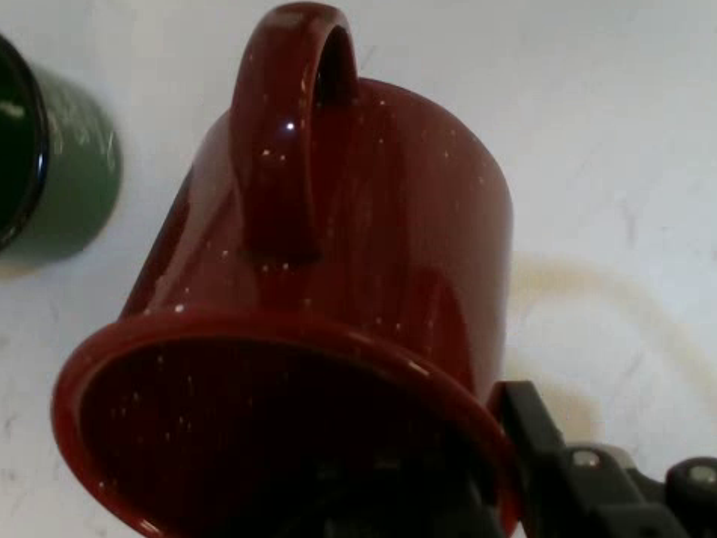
Quick one: depth of the spot at pixel (29,245)? Give it in centimetres. Round it. Spell it out.
=> Thirty-two centimetres
Determine the distance from the spot at pixel (29,245) to the spot at pixel (598,333). Give it in centimetres. Round it. Spell it out.
=> Twenty-one centimetres
i need the depth for the spot at pixel (563,425)
Give it in centimetres. Round it. Spell it out.
=> Thirty-five centimetres
Distance of the spot at pixel (44,348) from the lens? Give it in centimetres. Round it. Spell it out.
=> Thirty-eight centimetres
Looking at this photo, what's the depth of the spot at pixel (352,3)? Give it in centimetres. Round it. Spell it out.
=> Thirty-six centimetres
Tell me if the spot at pixel (513,473) is farther away than the spot at pixel (560,209). (Y/N)
=> N
